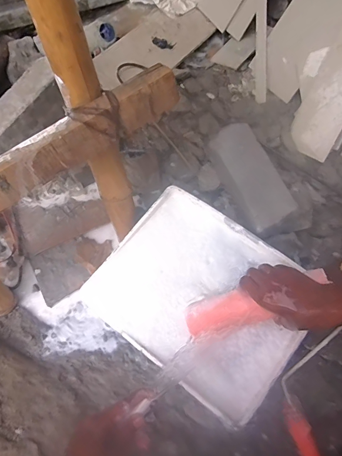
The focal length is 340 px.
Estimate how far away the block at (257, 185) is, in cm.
71.8
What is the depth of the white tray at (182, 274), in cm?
62.1
